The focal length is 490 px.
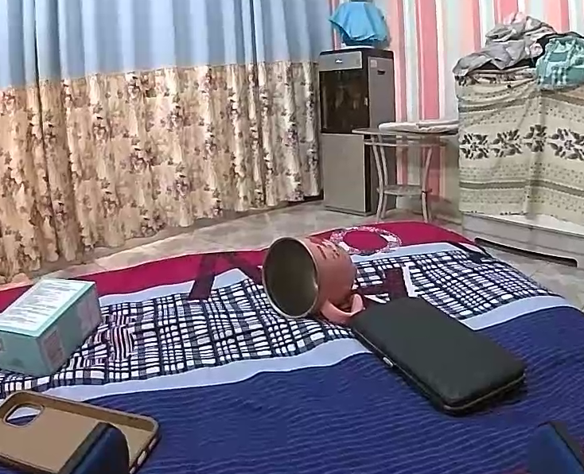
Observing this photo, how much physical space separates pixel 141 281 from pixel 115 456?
477 millimetres

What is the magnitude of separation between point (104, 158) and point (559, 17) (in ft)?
8.01

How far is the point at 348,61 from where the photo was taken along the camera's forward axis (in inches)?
110.82

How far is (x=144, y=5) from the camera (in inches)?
92.65

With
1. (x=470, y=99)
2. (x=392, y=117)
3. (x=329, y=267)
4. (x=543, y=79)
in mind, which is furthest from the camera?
(x=392, y=117)

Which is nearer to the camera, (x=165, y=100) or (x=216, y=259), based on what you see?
(x=216, y=259)

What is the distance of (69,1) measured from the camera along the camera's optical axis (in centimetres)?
207.5

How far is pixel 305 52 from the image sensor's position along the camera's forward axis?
3.05 metres

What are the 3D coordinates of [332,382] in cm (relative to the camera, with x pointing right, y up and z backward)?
(3.1, -11.0, -36.3)

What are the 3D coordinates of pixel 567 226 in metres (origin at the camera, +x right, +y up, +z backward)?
(1.174, 0.071, -1.877)

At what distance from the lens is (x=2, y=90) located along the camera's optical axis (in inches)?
77.41

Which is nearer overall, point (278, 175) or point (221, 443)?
point (221, 443)

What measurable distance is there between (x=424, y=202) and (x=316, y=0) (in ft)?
5.08

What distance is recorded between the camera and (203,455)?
28.9 cm

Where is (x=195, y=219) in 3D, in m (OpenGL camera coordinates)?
(-0.562, 0.105, -2.835)

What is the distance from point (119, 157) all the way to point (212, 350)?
7.452ft

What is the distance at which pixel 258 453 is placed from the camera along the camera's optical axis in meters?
0.29

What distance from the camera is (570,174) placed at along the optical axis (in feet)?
5.97

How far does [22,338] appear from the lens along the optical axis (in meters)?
0.37

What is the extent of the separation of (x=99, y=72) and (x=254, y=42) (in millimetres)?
968

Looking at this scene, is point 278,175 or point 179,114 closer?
point 179,114

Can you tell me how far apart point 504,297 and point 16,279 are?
2333 mm

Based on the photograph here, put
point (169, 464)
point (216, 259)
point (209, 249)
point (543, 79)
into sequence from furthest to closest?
point (209, 249), point (543, 79), point (216, 259), point (169, 464)
